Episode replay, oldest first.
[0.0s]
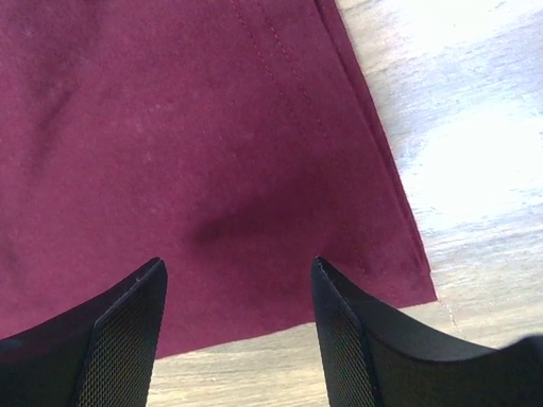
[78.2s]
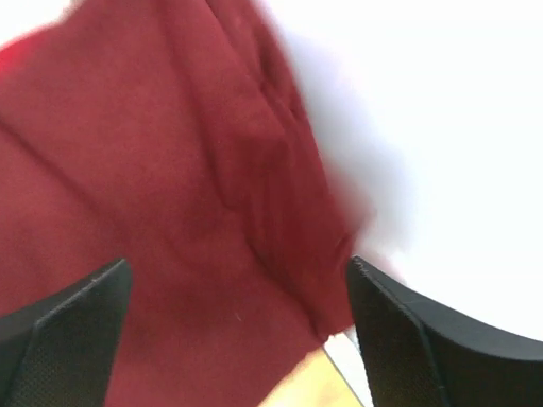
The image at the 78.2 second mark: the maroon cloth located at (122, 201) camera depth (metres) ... 0.227
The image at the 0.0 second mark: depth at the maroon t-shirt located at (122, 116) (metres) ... 0.146
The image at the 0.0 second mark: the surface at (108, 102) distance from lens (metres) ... 0.145
